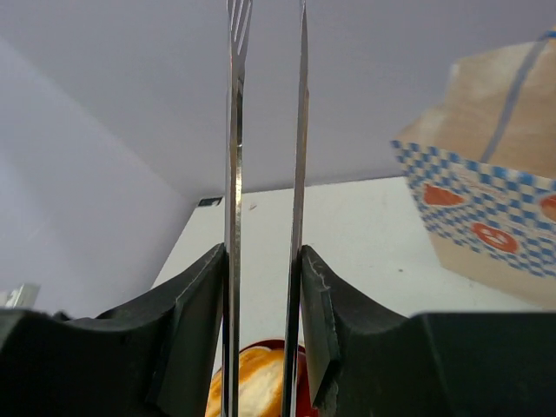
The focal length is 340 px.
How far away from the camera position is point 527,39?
0.452 metres

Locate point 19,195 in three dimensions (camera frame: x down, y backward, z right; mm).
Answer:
(-45, -803, -618)

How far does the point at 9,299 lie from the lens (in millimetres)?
489

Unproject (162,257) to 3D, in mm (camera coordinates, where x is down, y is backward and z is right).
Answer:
(139, -1079, -370)

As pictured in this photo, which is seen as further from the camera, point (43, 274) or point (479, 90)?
point (43, 274)

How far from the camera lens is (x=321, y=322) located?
75 mm

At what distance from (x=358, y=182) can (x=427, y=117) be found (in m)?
0.394

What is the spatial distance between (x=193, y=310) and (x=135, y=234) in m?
1.015

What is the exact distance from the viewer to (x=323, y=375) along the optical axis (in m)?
0.071

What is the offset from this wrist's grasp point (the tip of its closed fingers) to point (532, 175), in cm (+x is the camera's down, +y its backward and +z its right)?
(-4.7, -12.5, 21.3)

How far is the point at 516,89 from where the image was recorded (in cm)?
40.5

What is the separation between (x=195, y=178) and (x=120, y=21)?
47.6 centimetres

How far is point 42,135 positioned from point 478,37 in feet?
3.127

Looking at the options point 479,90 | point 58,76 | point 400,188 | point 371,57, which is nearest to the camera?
point 479,90

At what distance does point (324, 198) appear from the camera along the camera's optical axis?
2.685 ft

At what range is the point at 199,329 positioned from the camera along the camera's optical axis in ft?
0.313

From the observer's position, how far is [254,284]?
77.0 cm

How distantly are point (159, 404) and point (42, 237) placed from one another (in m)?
0.946

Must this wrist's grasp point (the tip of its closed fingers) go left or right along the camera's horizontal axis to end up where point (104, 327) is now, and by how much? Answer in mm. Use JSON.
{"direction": "left", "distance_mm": 24}

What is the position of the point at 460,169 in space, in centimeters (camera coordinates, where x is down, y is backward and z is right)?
(-4.3, -33.4, 18.1)

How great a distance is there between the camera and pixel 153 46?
677 mm

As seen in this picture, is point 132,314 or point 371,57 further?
point 371,57

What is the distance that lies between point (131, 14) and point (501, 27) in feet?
2.022

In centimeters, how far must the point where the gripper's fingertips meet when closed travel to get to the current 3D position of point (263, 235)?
70.7

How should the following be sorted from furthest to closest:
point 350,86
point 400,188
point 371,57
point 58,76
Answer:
point 58,76, point 400,188, point 350,86, point 371,57

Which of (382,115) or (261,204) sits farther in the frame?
(261,204)

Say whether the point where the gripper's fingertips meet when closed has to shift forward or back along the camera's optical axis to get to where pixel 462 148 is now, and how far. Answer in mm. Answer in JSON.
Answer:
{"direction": "forward", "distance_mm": 272}
